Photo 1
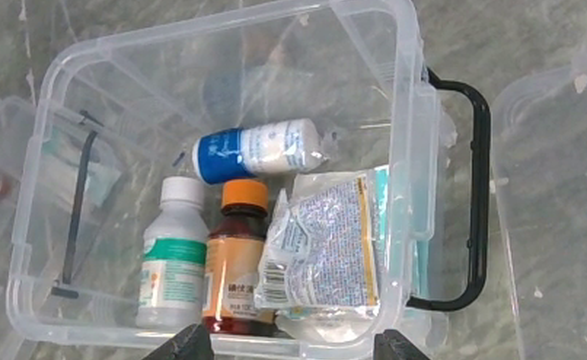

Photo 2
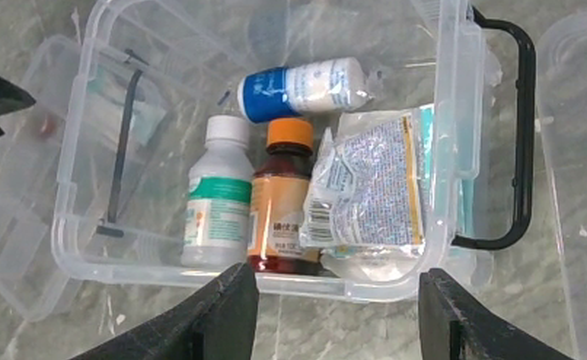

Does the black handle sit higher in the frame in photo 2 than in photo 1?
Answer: yes
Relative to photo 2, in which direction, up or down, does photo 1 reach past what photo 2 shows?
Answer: up
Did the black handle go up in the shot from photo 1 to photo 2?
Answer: yes
